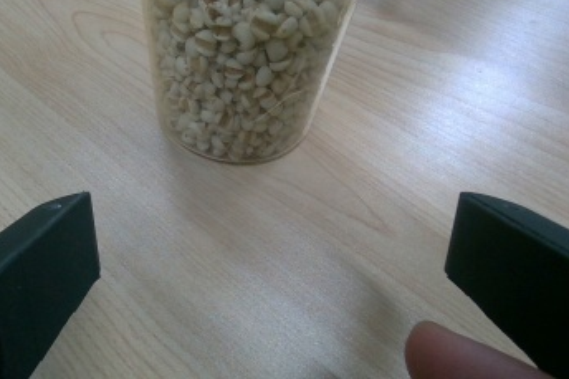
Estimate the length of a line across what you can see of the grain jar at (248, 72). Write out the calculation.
Physical span ≈ 6.2 cm
Edge pixels: (153, 72), (328, 72)
Apparent span = 328 - 153 = 175 px
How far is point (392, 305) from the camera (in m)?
0.120
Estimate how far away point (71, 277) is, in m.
0.077
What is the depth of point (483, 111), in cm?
17.8
